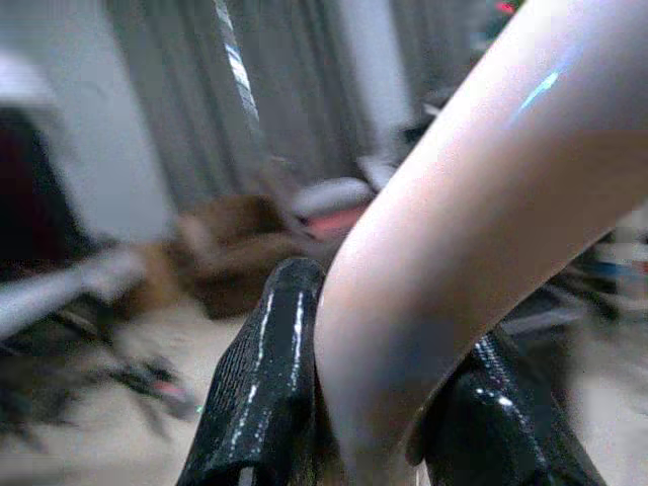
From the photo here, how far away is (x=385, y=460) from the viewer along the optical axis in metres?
0.064

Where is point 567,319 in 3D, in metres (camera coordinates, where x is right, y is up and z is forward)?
(0.512, -0.168, 0.858)

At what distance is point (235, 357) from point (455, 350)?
0.103ft

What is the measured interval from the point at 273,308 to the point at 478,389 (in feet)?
0.105

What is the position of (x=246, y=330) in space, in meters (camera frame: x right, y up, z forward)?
(-0.012, -0.014, 0.065)

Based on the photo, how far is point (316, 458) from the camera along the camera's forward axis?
64 millimetres

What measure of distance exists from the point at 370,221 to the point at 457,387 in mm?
27

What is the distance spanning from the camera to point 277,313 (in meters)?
0.064

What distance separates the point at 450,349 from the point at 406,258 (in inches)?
0.57

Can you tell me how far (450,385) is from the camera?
0.059m

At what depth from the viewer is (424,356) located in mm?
57

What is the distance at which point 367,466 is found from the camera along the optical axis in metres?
0.064

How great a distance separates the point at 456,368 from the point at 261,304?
0.032 metres

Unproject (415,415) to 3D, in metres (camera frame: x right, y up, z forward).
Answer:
(0.014, -0.026, 0.060)

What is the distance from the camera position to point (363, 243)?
0.200 ft

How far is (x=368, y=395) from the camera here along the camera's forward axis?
2.33 inches

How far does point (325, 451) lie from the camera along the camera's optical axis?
0.064 meters

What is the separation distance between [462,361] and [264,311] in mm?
31
